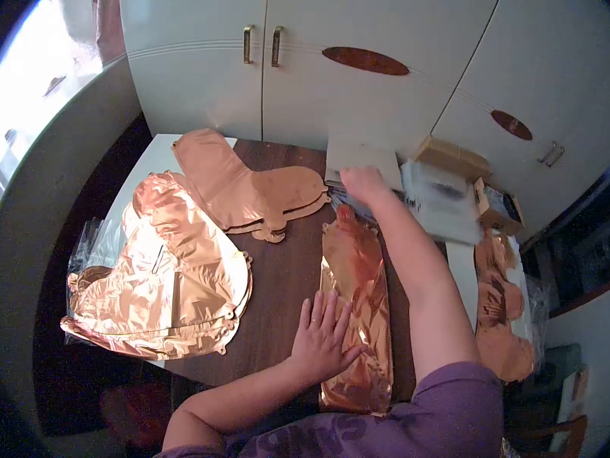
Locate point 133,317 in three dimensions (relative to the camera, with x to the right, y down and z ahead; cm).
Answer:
(-32.1, 16.5, 32.6)

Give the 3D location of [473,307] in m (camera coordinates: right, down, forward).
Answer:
(0.385, 0.188, 0.417)

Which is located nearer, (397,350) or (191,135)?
(397,350)

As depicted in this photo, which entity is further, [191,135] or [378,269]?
[191,135]

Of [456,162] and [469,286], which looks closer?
[469,286]

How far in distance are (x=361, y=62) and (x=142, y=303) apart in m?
0.645

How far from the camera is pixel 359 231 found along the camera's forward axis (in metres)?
0.479

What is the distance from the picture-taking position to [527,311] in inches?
16.25

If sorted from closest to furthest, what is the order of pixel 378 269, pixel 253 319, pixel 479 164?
pixel 253 319
pixel 378 269
pixel 479 164

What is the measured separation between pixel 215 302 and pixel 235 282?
5.1cm

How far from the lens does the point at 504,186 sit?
1.722ft

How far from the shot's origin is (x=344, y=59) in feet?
1.294

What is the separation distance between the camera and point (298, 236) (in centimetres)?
46.0

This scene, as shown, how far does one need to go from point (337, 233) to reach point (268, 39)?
0.442 meters

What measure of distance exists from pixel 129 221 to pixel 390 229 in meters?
0.540

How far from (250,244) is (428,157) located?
48.6 cm

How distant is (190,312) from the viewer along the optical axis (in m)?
0.358

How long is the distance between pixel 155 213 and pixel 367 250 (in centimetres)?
46.3

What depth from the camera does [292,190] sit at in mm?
506

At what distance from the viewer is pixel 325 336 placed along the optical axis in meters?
0.352

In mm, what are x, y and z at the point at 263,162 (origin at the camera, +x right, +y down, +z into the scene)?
(-103, -160, 547)

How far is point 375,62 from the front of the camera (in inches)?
15.33

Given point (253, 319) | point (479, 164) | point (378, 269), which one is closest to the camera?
point (253, 319)
